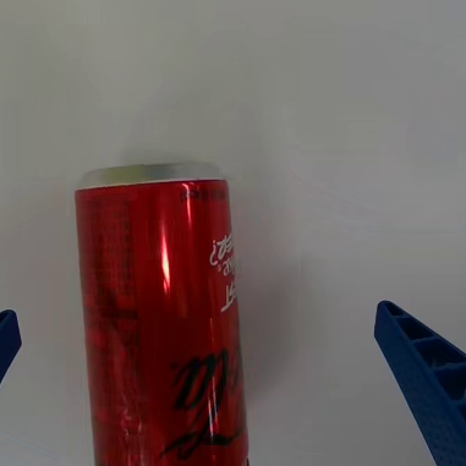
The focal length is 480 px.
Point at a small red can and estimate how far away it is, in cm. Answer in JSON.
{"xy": [159, 339], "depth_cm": 14.2}
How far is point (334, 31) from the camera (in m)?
0.191
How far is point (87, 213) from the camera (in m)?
0.151
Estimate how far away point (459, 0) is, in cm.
19.0
